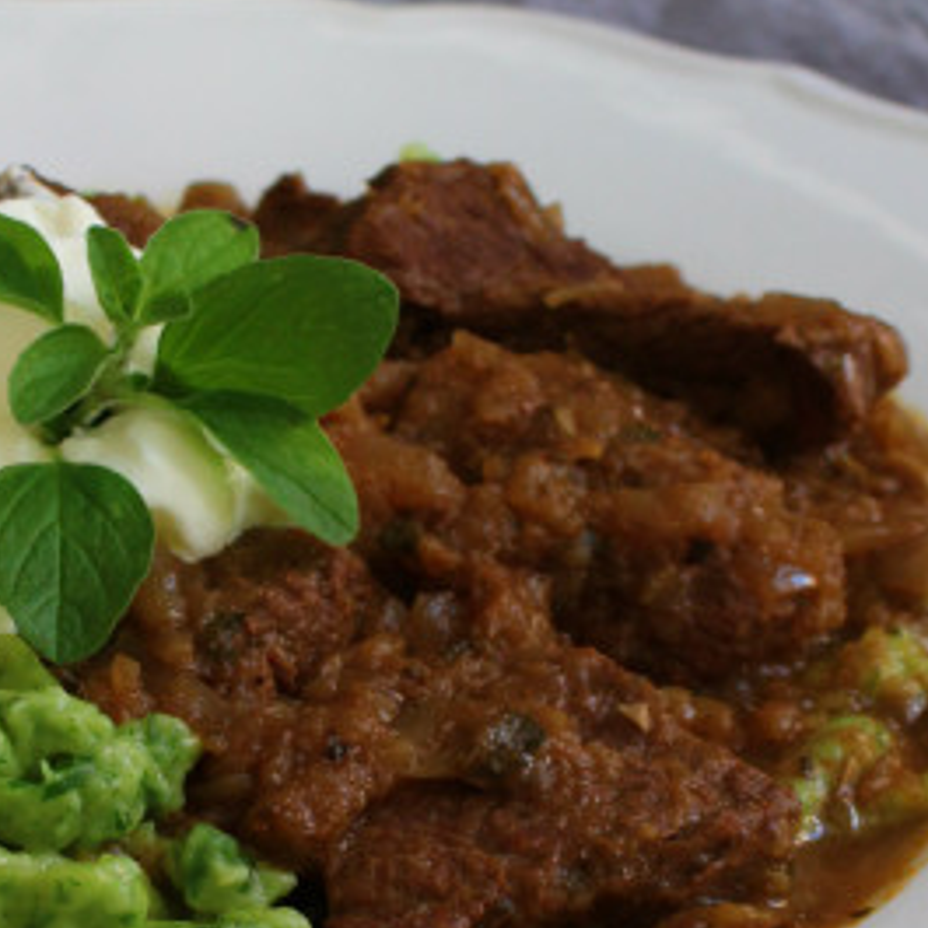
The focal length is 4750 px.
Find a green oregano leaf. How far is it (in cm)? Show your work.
Position in the image: (281, 334)
Opposite edges: (155, 365), (397, 306)
Apparent size = sqrt((397 - 155)**2 + (365 - 306)**2) = 249 px
Actual size ~ 2.2 cm
Distance from the camera = focal length * actual size / apparent size = 4750 * 2.2 / 249 = 42.0 cm
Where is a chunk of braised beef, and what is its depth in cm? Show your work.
Position in the image: (593, 299)
Opposite edges: (271, 194), (880, 393)
Apparent size = sqrt((880 - 271)**2 + (393 - 194)**2) = 641 px
Actual size ~ 6.3 cm
Distance from the camera = focal length * actual size / apparent size = 4750 * 6.3 / 641 = 46.7 cm
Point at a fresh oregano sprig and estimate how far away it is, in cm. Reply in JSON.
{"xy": [159, 362], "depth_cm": 42.7}
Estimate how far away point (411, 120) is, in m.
0.534
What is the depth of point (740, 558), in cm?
43.9
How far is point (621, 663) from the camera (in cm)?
44.1
